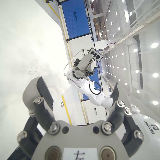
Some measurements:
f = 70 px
Along the camera's viewing axis, the surface at (102, 43) is 5.0 m out.
In this image, the depth of the surface at (62, 98) is roughly 2.0 m.
The surface at (141, 22) and the grey metal plate at pixel (79, 136) differ in depth, and the closer of them is the grey metal plate at pixel (79, 136).
The surface at (35, 44) lies at roughly 0.3 m from the camera.
